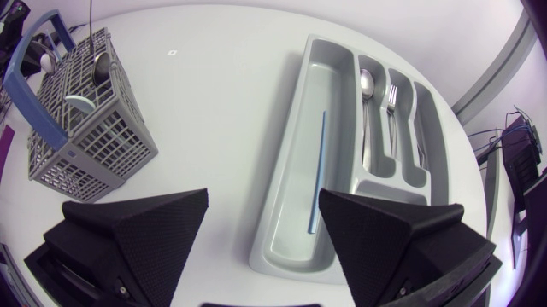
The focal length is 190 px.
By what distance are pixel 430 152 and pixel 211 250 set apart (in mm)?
378

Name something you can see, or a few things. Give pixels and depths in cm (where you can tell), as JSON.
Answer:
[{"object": "organizer", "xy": [291, 247], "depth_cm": 19.3}, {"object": "basket", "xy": [81, 119]}, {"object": "blue stick", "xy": [320, 170], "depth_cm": 23.7}, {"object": "fork", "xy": [392, 97]}, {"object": "spoon", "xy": [367, 85], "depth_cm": 30.3}]

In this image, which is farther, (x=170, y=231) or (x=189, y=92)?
(x=189, y=92)

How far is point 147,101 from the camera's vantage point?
0.269 metres

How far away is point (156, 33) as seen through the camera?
366mm

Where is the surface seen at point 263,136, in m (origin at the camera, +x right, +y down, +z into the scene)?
(-0.003, -0.010, 0.258)

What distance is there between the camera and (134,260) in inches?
1.58

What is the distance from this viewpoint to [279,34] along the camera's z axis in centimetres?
38.5

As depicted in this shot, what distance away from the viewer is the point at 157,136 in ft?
0.794

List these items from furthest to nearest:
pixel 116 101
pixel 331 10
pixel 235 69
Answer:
1. pixel 331 10
2. pixel 235 69
3. pixel 116 101

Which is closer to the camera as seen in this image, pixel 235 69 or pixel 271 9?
pixel 235 69

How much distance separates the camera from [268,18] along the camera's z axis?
1.383 ft

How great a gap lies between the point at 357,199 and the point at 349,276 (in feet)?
0.122

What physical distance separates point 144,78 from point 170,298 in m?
0.353

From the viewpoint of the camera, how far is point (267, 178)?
23.1 cm

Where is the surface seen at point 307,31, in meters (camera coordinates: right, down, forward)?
(0.100, -0.269, 0.405)

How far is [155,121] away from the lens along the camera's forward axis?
0.253m

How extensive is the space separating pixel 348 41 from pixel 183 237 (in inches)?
20.30
